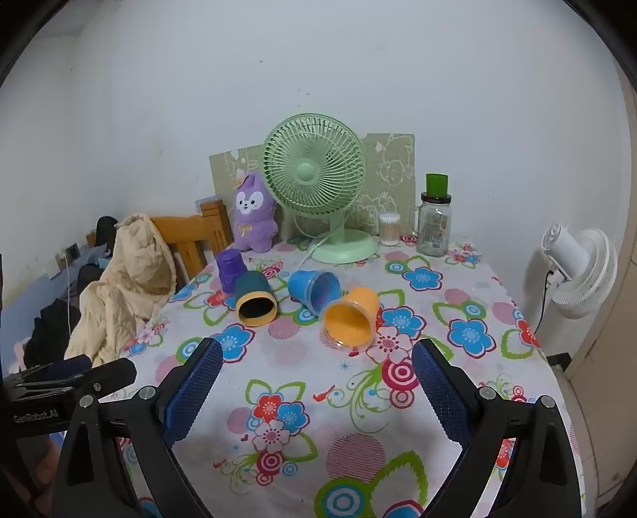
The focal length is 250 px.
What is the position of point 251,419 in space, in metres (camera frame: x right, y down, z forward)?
(-0.075, 0.170, 0.241)

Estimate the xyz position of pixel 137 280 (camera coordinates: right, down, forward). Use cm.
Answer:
(-58.7, 2.6, 64.9)

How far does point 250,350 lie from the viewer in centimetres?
34.3

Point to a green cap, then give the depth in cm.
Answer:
(436, 185), 46.4 cm

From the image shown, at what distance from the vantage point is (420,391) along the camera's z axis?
0.25m

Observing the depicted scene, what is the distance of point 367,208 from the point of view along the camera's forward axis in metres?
0.66

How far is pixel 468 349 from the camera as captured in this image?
0.937 ft

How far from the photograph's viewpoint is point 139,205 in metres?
0.77

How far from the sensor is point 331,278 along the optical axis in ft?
1.34

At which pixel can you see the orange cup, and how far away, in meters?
[351,317], 0.358 meters

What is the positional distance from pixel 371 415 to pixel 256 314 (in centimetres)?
25.7

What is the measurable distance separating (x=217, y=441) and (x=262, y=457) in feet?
0.19

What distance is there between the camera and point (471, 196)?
1.867 feet

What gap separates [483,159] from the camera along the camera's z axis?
50.9 centimetres

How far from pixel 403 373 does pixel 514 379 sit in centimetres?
16.1

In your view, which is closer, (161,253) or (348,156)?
(348,156)

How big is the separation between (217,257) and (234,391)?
276 mm

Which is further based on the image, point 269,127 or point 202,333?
point 269,127

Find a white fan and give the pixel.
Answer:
(577, 271)

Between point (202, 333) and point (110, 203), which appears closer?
point (202, 333)
